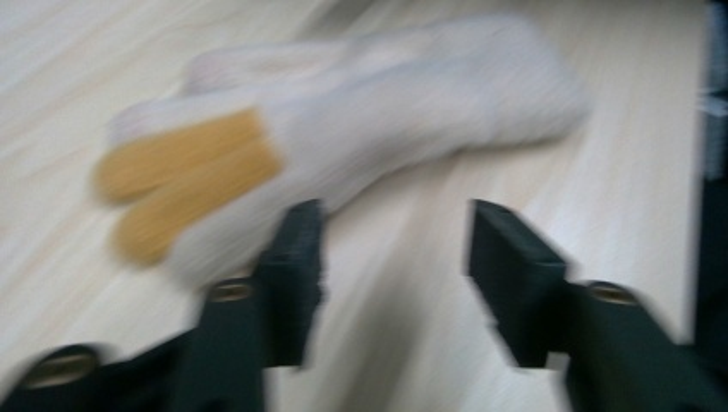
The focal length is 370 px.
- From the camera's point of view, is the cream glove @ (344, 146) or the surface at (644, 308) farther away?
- Given the surface at (644, 308) and the cream glove @ (344, 146), the farther one from the lens is the cream glove @ (344, 146).
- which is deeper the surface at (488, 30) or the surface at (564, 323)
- Of the surface at (488, 30) and the surface at (564, 323), the one with the larger depth is the surface at (488, 30).
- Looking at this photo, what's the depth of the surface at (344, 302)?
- The surface at (344, 302) has a depth from the camera of 5.2 inches.
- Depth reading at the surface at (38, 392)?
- The distance between the lens and the surface at (38, 392) is 2.0 inches.
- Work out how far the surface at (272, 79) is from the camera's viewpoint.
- The z-distance from the camera to the surface at (272, 79) is 6.9 inches.
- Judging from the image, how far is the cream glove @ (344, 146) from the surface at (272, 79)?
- The surface at (272, 79) lies at a distance from the cream glove @ (344, 146) of about 2.7 inches.
